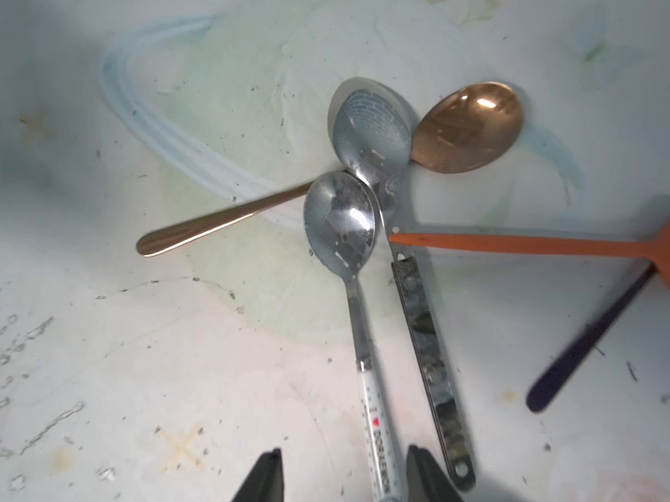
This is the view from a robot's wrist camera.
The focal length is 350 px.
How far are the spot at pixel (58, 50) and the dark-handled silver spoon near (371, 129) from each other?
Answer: Looks like 187 mm.
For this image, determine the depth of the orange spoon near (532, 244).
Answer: Somewhere near 185 mm.
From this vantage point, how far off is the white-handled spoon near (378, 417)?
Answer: 184 mm or so.
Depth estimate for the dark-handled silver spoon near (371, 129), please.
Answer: Somewhere near 194 mm.
